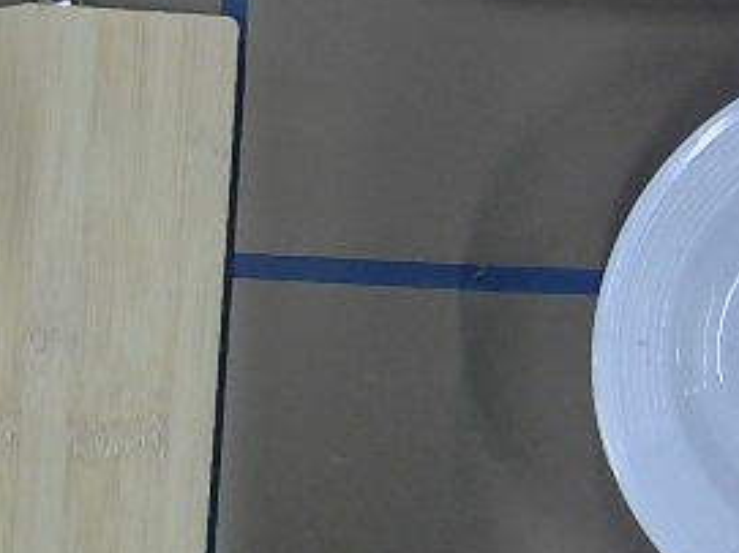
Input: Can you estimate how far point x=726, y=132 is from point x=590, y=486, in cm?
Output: About 14.5cm.
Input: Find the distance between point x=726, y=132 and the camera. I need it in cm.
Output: About 47.8cm.
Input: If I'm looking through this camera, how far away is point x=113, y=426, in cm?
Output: About 48.1cm.
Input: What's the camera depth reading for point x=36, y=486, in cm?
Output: About 47.8cm.
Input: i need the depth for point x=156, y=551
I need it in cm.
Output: About 48.6cm.
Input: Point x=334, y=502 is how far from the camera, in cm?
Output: About 50.1cm.
